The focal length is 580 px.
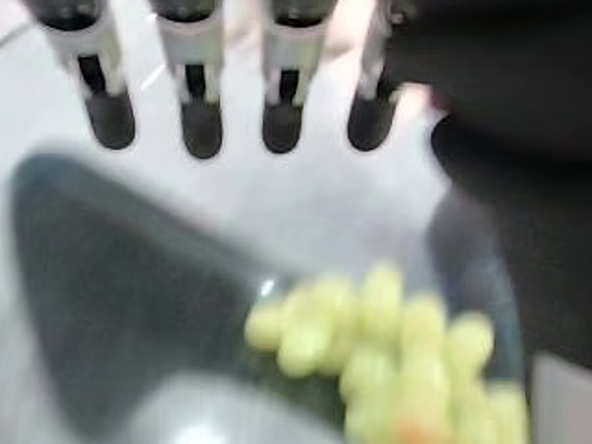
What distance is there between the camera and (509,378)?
0.327 meters

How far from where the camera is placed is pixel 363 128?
14.5 centimetres

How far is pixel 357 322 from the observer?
27.0 cm

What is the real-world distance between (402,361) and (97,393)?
0.151 m

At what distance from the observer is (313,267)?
0.343m

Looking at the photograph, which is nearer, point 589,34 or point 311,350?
point 589,34

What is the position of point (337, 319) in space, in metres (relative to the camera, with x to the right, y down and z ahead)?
(0.020, 0.047, 0.272)

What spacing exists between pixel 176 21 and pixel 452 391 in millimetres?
194

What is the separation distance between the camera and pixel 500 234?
0.065 meters

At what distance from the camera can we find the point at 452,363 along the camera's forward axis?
251 millimetres

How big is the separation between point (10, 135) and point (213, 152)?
0.252m

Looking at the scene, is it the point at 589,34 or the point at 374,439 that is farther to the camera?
the point at 374,439

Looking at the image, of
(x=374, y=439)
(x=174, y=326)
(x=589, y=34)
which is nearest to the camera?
(x=589, y=34)

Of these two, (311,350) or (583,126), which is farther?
(311,350)

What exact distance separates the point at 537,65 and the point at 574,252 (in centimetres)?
1.9

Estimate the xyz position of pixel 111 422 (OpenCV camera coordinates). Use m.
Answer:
(-0.091, 0.100, 0.271)

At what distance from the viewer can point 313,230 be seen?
363 mm

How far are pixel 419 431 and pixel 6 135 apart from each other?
11.55 inches

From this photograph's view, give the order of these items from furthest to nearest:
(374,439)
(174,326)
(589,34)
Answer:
(174,326), (374,439), (589,34)

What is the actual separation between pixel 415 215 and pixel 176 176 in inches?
6.30

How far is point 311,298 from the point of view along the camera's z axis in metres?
0.279

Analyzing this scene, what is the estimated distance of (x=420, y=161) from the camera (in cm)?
42.8

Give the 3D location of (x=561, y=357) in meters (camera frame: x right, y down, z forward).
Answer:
(0.032, 0.017, 0.071)
